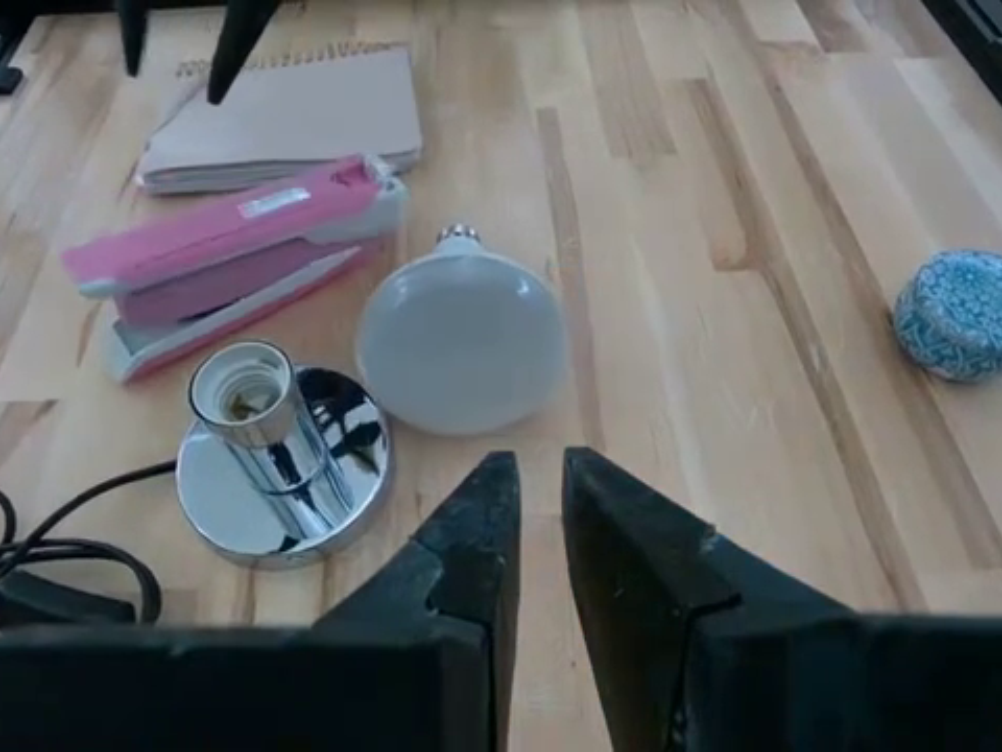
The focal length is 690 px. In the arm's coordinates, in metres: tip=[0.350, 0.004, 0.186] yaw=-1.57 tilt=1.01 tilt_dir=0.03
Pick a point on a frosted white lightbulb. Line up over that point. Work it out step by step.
Frosted white lightbulb: at (460, 345)
Going straight down, the gripper lands at: (522, 723)
Gap right in the picture ~ -0.022 m
Gap up in the picture ~ 0.143 m
Picture right, in the arm's axes = (cos(yaw), sin(yaw)) = (cos(-1.57), sin(-1.57)) = (0.001, -1.000)
Picture up, in the arm's axes = (-sin(yaw), cos(yaw)) = (1.000, 0.001)
Move = gap right * picture right + gap up * picture up = -0.022 * (0.001, -1.000) + 0.143 * (1.000, 0.001) = (0.143, 0.022) m
New position = tip + move = (0.350, 0.004) + (0.143, 0.022) = (0.493, 0.026) m
Length of the move = sqrt(0.143**2 + 0.022**2) = 0.145 m
Lined up before the move (within 0.02 m)? 0.145 >= 0.02, so no
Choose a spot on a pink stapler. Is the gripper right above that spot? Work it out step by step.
Pink stapler: at (239, 241)
Going straight down, the gripper lands at: (522, 723)
Gap right in the picture ~ -0.125 m
Gap up in the picture ~ 0.196 m
Picture right, in the arm's axes = (cos(yaw), sin(yaw)) = (cos(-1.57), sin(-1.57)) = (0.001, -1.000)
Picture up, in the arm's axes = (-sin(yaw), cos(yaw)) = (1.000, 0.001)
Move = gap right * picture right + gap up * picture up = -0.125 * (0.001, -1.000) + 0.196 * (1.000, 0.001) = (0.196, 0.125) m
New position = tip + move = (0.350, 0.004) + (0.196, 0.125) = (0.546, 0.129) m
Length of the move = sqrt(0.196**2 + 0.125**2) = 0.232 m
Lined up (within 0.02 m)? 0.232 >= 0.02, so no
